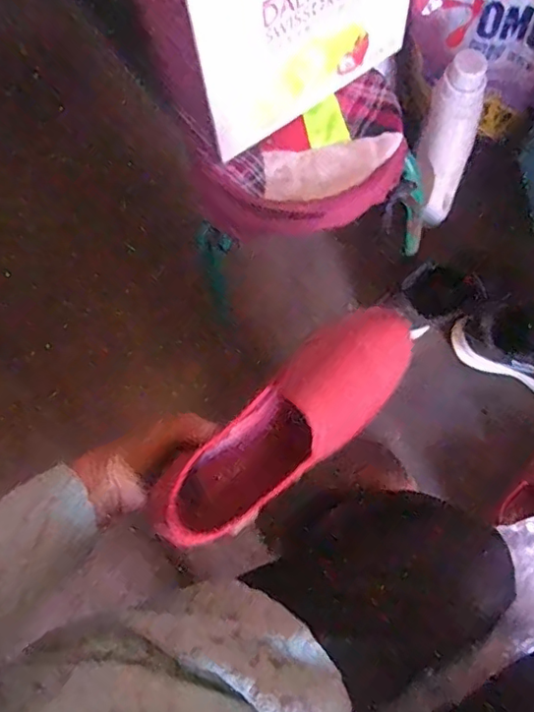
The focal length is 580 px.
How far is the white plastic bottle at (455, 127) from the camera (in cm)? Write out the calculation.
Endpoints: (475, 50), (423, 223)
Physical size ≈ 26.1 cm
Size in pixels = √((475 - 423)² + (223 - 50)²) = 181 px
Distance = focal length × physical size / size in pixels = 580 × 26.1 / 181 = 83.6 cm
